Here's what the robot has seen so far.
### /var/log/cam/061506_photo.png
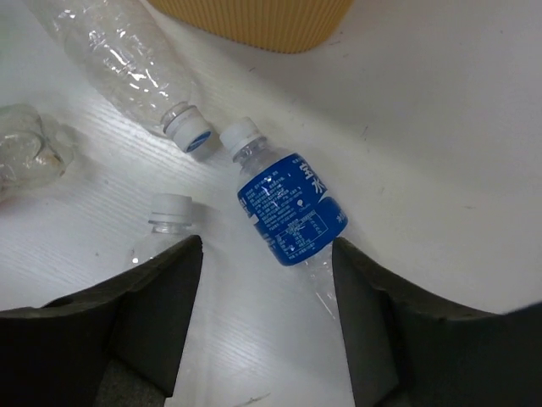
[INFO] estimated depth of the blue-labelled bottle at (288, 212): 23.1 cm
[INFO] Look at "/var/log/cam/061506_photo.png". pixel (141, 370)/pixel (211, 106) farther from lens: Pixel (211, 106)
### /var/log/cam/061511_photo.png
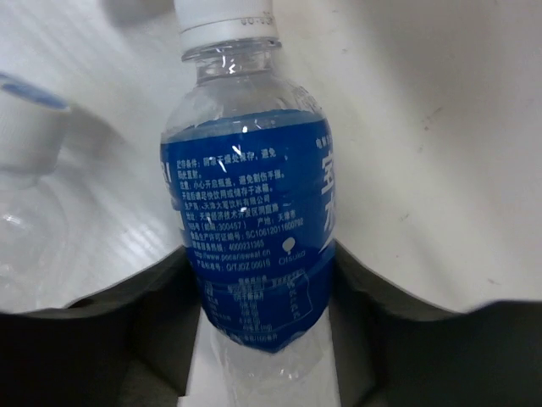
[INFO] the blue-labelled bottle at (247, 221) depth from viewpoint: 9.3 cm
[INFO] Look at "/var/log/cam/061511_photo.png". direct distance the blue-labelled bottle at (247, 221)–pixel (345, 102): 8.9 cm
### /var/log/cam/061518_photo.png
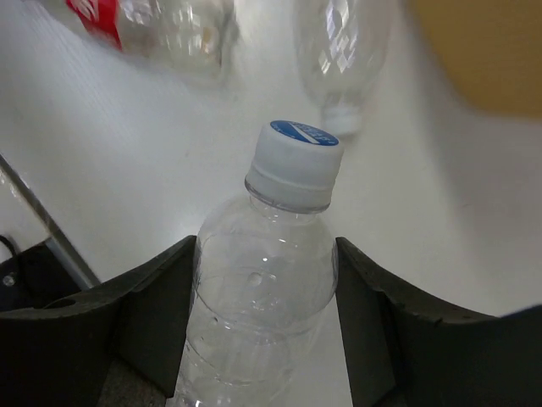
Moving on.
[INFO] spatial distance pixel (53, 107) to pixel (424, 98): 30.6 cm
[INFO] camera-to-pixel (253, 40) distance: 26.0 cm
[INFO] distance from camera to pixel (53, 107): 26.6 cm
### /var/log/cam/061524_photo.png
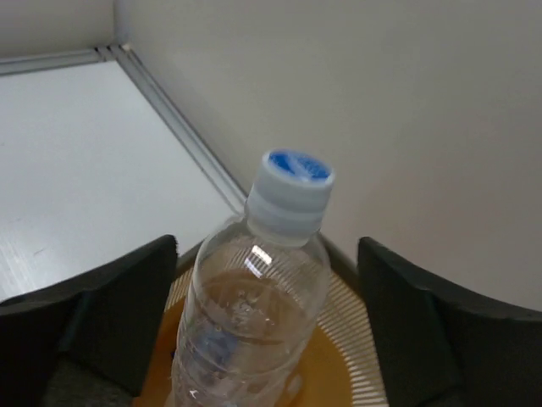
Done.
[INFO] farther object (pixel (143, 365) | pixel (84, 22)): Pixel (84, 22)
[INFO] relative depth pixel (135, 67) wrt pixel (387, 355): 67.6 cm
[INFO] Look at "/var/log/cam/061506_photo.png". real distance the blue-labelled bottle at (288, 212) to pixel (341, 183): 8.8 cm
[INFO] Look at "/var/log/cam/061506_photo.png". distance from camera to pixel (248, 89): 29.4 cm
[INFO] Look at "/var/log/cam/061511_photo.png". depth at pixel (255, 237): 9.4 cm
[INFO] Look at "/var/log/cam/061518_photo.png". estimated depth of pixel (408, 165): 29.7 cm
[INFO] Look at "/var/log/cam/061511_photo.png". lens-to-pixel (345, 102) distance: 15.4 cm
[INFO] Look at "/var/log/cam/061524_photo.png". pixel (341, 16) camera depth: 40.9 cm
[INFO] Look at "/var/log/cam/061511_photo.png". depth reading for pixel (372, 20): 14.4 cm
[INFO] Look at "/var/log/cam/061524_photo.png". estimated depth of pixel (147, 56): 78.5 cm
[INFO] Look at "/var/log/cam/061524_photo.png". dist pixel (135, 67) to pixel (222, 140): 30.6 cm
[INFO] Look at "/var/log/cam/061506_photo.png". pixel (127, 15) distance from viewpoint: 25.6 cm
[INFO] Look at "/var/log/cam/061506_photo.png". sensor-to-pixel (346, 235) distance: 30.0 cm
